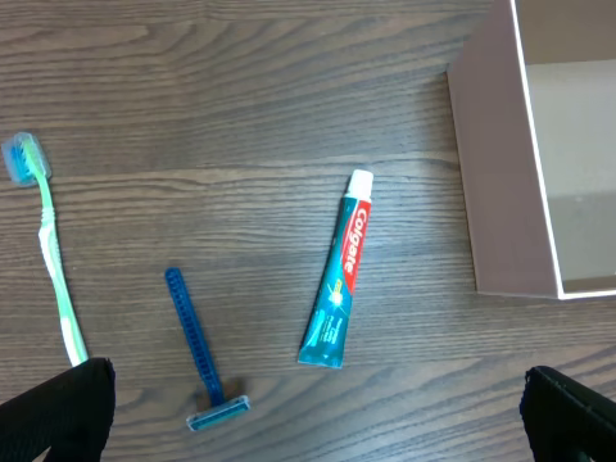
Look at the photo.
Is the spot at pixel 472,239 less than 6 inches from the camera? No.
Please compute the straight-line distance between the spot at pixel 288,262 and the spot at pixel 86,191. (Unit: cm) 16.3 centimeters.
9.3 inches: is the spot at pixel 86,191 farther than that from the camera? Yes.
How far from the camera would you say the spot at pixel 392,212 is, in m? 0.325 meters.
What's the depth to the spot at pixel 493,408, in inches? 12.1 inches.
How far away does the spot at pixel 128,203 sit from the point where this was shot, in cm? 32.1 centimeters.
